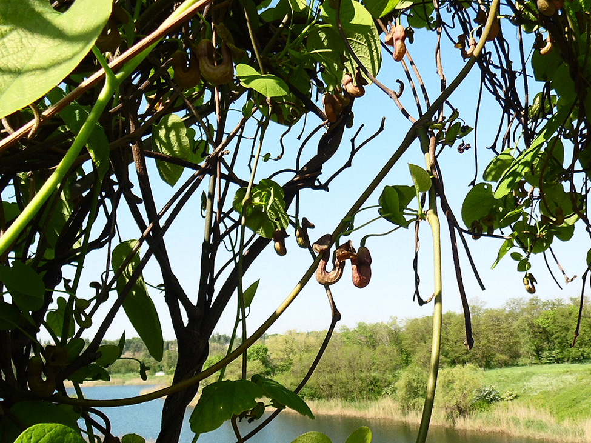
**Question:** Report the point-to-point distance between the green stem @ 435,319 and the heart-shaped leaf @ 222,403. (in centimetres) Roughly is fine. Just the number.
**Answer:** 16

